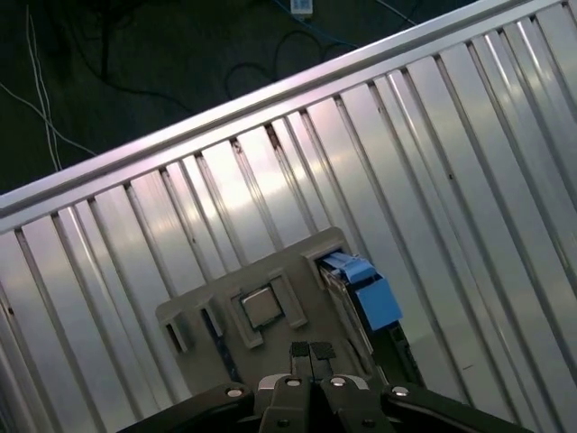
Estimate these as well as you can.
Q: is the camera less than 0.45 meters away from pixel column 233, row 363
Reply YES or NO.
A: YES
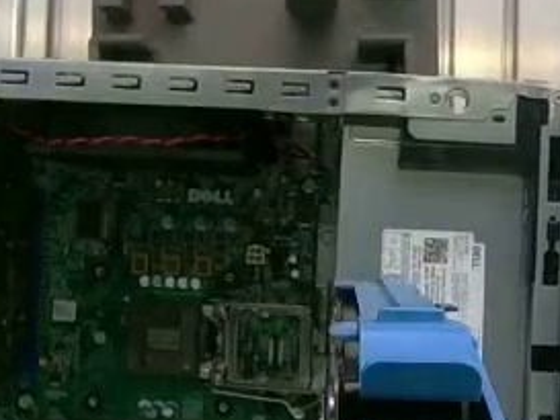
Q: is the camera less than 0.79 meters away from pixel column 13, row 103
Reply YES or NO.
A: YES
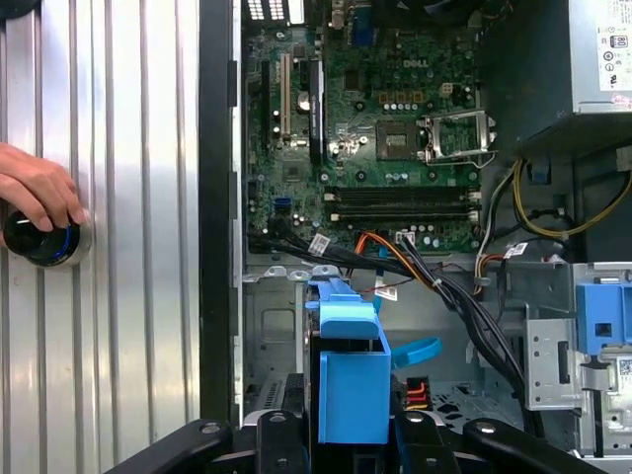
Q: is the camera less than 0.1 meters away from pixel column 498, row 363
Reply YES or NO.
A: NO
